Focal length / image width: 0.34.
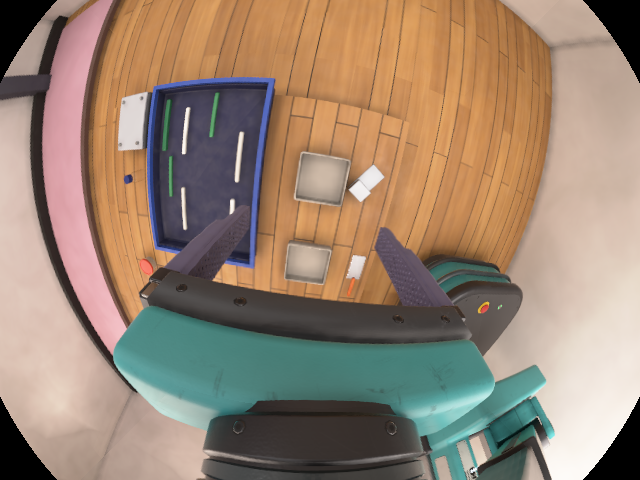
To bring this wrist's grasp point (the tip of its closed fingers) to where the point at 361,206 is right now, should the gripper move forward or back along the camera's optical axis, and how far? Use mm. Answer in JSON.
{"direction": "forward", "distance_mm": 392}

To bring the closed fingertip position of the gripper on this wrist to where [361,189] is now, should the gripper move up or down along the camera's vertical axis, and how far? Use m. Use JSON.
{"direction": "up", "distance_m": 0.122}

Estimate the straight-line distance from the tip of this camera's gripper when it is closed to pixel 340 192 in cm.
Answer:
39.3

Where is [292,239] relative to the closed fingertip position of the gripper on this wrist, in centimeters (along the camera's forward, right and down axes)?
(43.2, -7.7, 1.1)

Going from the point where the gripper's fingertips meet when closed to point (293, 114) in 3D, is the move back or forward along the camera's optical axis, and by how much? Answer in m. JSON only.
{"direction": "forward", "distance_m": 0.281}

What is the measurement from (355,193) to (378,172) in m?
0.091

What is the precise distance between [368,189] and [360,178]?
3.9 centimetres

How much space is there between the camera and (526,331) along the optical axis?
58.7cm

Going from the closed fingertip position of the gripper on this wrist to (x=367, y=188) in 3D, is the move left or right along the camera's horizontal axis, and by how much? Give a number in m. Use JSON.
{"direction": "right", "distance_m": 0.137}

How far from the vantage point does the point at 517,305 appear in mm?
543

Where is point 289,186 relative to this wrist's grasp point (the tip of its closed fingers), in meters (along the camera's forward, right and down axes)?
(0.364, -0.078, -0.134)

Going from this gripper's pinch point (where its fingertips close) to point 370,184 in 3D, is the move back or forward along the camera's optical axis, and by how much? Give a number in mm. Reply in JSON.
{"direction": "forward", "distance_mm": 362}

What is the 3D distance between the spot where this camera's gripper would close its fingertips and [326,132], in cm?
40.5

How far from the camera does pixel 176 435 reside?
1.217 meters

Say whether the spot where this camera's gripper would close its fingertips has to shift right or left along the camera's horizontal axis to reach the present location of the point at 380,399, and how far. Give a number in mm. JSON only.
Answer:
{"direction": "right", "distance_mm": 21}

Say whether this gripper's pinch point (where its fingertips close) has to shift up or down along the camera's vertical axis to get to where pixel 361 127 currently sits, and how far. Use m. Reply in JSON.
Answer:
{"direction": "up", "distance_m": 0.284}

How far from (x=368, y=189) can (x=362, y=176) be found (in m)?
0.041

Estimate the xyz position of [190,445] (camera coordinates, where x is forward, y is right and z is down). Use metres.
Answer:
(1.182, -1.341, 2.129)

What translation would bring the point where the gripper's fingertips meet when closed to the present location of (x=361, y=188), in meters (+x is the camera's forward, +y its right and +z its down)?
(0.344, 0.116, -0.124)

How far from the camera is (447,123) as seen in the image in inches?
21.28
